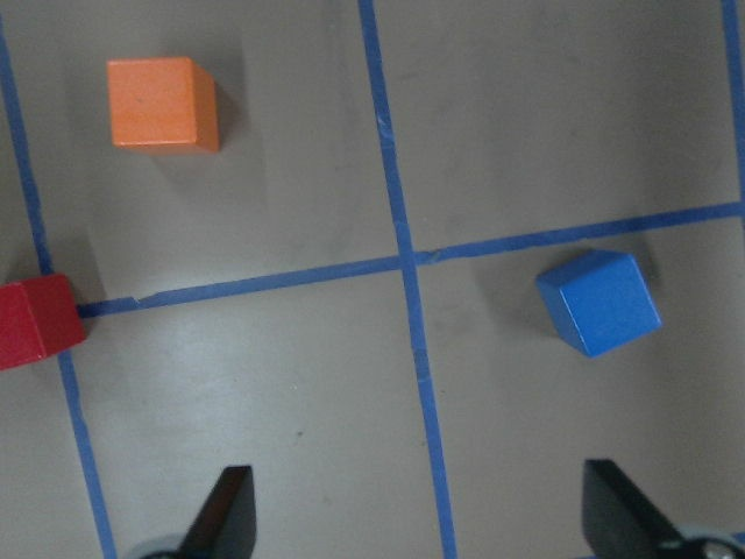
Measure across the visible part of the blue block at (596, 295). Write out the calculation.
Real span: about 6.1 cm
Edge pixels: (579, 257), (618, 344)
Apparent span = sqrt((618 - 579)^2 + (344 - 257)^2) = 95 px
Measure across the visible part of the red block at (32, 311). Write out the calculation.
Real span: about 4.8 cm
Edge pixels: (25, 281), (44, 358)
Apparent span = sqrt((44 - 25)^2 + (358 - 281)^2) = 79 px
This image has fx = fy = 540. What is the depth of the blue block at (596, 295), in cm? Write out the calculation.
Depth = focal length * real span / apparent span = 540 * 6.1 / 95 = 34.7 cm
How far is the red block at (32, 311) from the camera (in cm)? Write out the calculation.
Depth = focal length * real span / apparent span = 540 * 4.8 / 79 = 32.8 cm
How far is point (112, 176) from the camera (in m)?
0.36
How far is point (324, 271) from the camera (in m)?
0.37
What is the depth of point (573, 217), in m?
0.37
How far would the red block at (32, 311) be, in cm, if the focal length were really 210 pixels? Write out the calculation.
Depth = focal length * real span / apparent span = 210 * 4.8 / 79 = 12.8 cm
